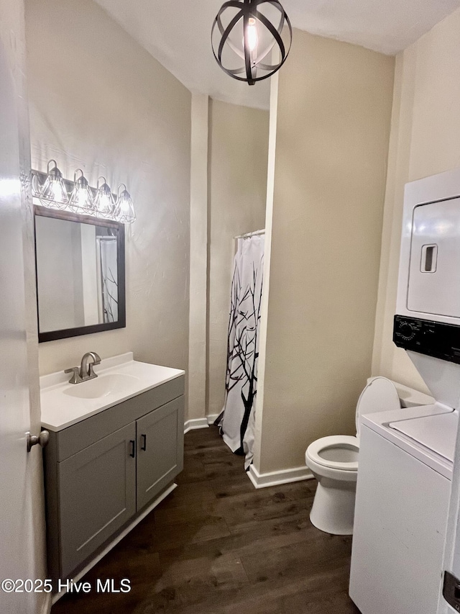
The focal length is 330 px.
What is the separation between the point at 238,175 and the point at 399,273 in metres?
1.87

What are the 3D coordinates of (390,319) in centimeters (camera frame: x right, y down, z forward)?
(109, 8, 222)

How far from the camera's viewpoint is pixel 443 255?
1.23 metres

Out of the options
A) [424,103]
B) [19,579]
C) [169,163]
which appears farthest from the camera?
[169,163]

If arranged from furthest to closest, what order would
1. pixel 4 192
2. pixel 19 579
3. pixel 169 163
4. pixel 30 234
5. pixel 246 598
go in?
pixel 169 163 → pixel 246 598 → pixel 30 234 → pixel 19 579 → pixel 4 192

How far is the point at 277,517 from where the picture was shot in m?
1.92

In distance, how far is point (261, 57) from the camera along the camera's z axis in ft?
4.17

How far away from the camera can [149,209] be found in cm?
231

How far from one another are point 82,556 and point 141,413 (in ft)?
2.09

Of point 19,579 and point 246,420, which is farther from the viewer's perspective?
point 246,420

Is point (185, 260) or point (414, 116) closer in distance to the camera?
point (414, 116)

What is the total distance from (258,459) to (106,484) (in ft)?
3.38

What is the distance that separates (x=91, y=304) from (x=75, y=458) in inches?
34.6

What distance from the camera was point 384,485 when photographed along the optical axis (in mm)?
1241

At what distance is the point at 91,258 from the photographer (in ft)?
6.32

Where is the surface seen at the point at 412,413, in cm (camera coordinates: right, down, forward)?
(80, 46, 143)

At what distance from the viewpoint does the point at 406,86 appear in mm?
2082

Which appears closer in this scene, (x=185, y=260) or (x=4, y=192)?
(x=4, y=192)

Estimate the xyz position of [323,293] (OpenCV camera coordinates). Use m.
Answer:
(0.62, -0.09, 2.18)

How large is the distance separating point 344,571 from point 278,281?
1.54 metres

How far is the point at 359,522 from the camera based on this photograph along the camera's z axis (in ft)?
4.48

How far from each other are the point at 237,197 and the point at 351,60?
123cm

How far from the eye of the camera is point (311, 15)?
181 centimetres
